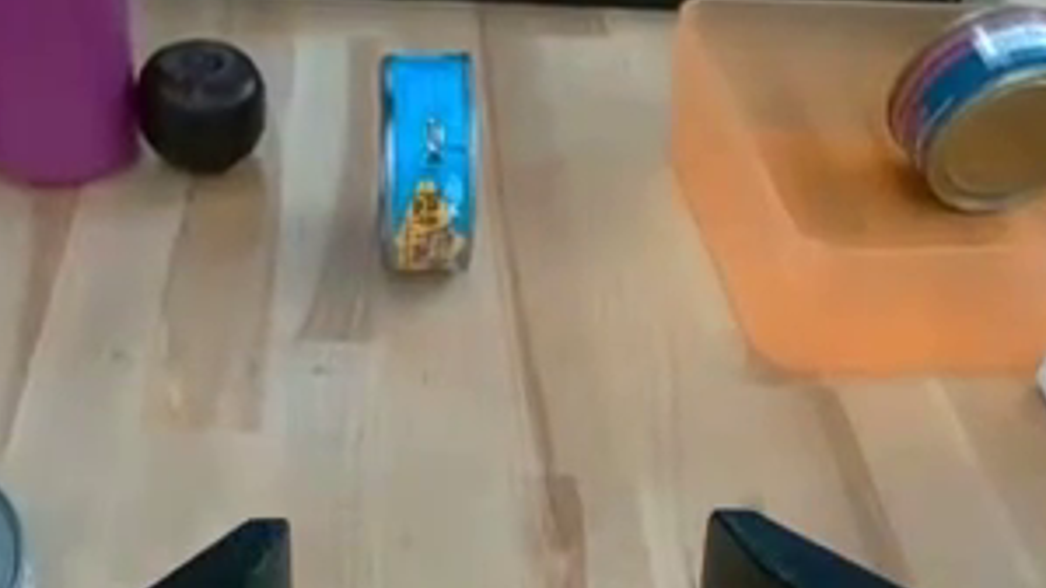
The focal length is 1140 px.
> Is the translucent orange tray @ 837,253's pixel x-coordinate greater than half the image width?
yes
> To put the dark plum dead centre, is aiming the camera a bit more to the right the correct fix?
no
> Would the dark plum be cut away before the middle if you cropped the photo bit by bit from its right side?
no
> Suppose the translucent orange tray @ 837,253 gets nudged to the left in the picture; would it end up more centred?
yes
